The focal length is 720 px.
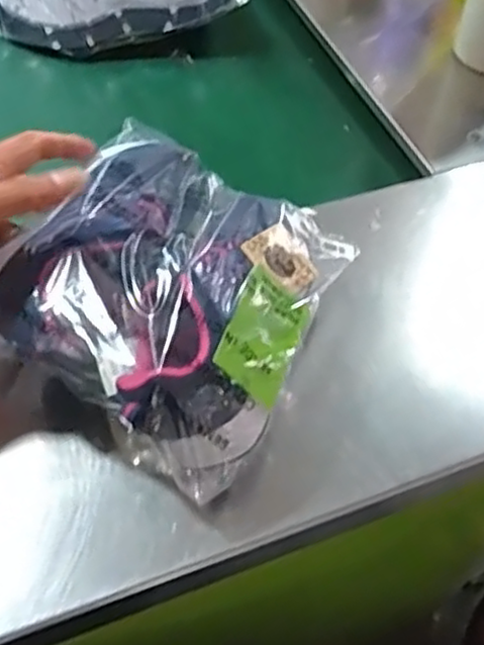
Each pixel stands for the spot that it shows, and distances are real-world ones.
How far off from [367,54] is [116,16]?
392 mm

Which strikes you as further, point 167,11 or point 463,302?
point 167,11

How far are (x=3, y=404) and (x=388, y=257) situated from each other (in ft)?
1.02

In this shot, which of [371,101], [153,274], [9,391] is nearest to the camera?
[153,274]

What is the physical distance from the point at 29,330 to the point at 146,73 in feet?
1.41

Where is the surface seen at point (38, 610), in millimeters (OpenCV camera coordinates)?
(-109, 154, 397)

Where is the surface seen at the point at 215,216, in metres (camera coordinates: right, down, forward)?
(-0.017, -0.067, 0.455)

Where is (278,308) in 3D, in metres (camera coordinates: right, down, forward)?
(0.022, -0.008, 0.435)

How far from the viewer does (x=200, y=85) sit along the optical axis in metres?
0.75

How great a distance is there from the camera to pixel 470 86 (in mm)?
733

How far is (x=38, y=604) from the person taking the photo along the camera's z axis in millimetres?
399

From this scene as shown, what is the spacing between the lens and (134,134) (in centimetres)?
52.7

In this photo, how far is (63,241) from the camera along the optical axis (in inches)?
17.30

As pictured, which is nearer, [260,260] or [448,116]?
[260,260]

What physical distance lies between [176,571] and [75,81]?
0.52m

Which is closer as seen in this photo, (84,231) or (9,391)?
(84,231)

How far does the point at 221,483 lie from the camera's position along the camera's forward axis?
0.41 metres

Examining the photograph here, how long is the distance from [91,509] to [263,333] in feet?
0.47

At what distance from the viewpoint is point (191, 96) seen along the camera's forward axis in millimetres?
741

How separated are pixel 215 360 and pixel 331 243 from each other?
0.503ft

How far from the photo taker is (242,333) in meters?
0.41

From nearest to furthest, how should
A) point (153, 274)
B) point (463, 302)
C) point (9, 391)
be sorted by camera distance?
point (153, 274) < point (9, 391) < point (463, 302)

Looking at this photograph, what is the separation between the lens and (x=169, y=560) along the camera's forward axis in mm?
410
